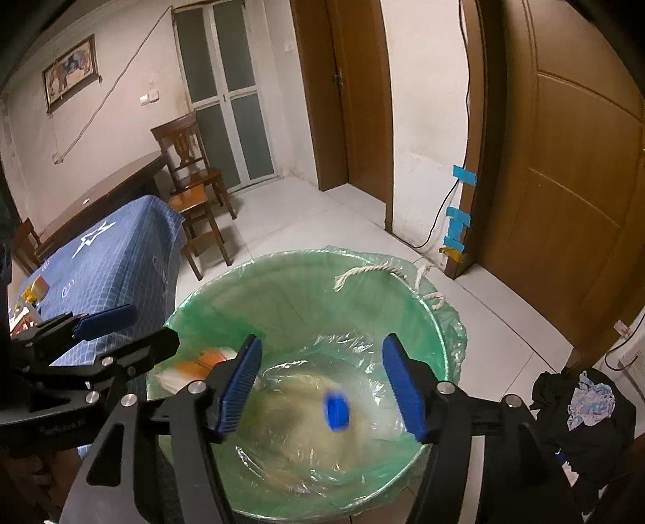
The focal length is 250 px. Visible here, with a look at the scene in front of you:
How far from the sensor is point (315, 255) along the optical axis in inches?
9.97

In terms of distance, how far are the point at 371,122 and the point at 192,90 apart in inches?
64.25

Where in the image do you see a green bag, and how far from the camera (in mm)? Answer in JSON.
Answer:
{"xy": [226, 294], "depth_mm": 241}

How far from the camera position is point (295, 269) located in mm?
257

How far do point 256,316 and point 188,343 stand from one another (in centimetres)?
8.1

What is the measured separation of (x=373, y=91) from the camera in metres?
1.316

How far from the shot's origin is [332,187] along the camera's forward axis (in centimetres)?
217.8

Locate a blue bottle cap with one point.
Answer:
[336,411]

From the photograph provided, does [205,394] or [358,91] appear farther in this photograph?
[358,91]

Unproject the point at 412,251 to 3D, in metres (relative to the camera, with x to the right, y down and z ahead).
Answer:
(0.540, -0.140, 1.435)

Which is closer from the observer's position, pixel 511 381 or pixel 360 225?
pixel 511 381

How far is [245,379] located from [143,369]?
2.72 inches

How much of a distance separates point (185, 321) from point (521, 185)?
1.275 metres

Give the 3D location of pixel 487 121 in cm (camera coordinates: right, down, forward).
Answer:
(62.4, -58.4, 65.0)

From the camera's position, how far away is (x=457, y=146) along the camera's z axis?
831 mm

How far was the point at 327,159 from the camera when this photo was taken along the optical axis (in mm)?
1980

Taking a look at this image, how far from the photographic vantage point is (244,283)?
0.247 metres

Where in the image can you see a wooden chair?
(192, 182)

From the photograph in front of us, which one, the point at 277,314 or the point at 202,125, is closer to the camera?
the point at 277,314

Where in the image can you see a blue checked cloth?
(104, 258)

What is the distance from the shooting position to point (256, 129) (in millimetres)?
2096
